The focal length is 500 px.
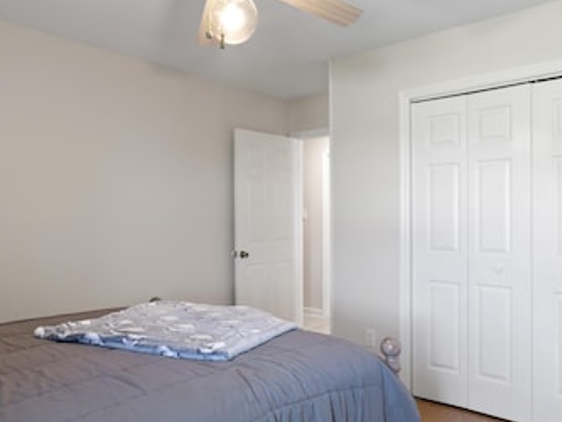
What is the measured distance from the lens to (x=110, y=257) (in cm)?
346

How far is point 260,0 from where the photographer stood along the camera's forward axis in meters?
2.72

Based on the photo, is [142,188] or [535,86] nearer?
[535,86]

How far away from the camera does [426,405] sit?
3.15 m

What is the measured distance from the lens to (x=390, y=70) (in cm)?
339

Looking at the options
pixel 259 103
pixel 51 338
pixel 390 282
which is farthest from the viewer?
pixel 259 103

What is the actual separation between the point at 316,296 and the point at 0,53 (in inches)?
157

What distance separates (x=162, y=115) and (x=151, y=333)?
238 cm

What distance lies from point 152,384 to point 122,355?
325 mm

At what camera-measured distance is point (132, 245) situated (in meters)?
3.59

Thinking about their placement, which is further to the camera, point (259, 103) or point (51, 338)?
point (259, 103)

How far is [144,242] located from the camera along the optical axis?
366cm

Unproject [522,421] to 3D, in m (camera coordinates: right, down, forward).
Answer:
(1.39, 1.21, 2.84)

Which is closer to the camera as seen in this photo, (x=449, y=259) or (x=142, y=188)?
(x=449, y=259)

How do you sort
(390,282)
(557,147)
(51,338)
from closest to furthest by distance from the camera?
(51,338) < (557,147) < (390,282)

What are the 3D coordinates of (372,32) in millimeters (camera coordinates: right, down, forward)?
(571, -1115, 3161)

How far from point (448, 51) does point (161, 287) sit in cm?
258

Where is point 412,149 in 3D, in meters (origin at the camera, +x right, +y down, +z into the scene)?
(0.86, -0.40, 3.28)

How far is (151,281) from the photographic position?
12.1ft

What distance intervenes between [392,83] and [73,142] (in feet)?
7.06

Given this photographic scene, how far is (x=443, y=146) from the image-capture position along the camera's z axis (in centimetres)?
316

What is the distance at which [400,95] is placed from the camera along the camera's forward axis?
3.32m

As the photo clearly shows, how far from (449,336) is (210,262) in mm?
1938
